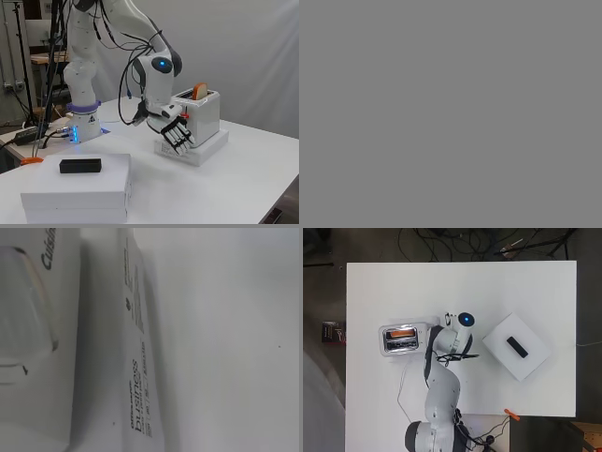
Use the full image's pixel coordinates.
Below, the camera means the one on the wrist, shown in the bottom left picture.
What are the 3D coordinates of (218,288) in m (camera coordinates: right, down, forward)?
(0.052, -0.039, 0.220)

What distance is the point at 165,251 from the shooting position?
25.4 centimetres

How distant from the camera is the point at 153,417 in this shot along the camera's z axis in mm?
177

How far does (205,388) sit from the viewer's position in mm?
188

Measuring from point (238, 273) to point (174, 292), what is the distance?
51 mm

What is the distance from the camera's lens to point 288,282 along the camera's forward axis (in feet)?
0.672

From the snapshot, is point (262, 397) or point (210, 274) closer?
point (262, 397)

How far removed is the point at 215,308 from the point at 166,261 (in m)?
0.067

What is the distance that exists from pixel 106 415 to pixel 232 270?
0.151 metres

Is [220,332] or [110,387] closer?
[110,387]

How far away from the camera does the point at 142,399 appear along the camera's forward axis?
0.168 m

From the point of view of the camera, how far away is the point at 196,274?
9.14 inches

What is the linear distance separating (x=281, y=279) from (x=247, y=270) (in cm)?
2.5

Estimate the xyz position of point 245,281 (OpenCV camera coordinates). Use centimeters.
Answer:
(7.1, -4.4, 21.6)

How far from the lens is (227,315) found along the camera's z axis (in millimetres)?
207

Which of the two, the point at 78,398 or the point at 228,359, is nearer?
the point at 78,398

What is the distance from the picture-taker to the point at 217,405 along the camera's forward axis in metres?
0.181

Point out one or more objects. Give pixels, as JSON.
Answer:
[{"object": "toaster", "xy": [23, 307]}]
